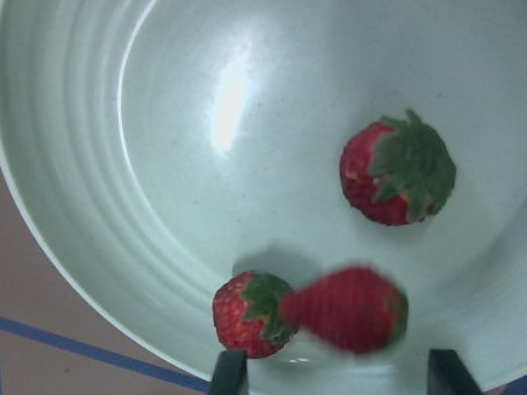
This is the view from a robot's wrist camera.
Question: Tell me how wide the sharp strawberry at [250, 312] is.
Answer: ~0.9 in

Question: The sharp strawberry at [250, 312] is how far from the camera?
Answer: ~7.7 in

